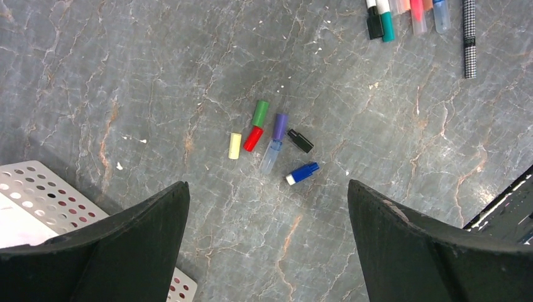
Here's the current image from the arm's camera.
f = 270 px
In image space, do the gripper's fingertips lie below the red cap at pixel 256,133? yep
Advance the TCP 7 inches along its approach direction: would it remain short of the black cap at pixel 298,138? nope
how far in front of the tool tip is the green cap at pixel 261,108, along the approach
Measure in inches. 6.3 inches
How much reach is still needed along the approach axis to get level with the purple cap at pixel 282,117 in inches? 6.0 inches
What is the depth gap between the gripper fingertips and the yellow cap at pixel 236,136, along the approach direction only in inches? 5.5 inches
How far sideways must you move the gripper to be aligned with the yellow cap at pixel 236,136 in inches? left by 1.5 inches
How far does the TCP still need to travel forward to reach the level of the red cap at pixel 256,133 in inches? 5.6 inches
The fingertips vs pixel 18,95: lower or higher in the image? lower
